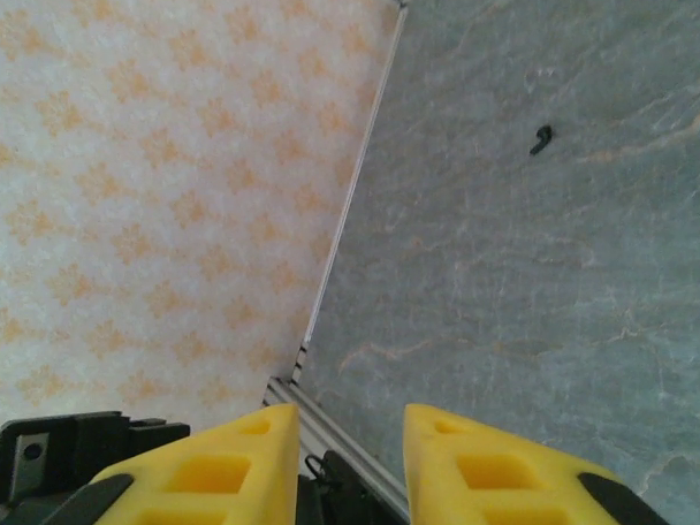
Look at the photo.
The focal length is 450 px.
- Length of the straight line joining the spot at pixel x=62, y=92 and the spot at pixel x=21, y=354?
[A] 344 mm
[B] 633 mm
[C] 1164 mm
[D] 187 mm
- A
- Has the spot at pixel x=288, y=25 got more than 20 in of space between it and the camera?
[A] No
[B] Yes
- B
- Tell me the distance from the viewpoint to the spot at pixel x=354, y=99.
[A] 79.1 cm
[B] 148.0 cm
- A
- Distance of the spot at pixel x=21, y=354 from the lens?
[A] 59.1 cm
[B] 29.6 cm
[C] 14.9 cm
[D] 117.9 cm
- A
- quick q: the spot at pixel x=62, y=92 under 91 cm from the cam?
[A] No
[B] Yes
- B
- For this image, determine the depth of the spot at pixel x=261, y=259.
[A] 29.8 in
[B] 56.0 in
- A
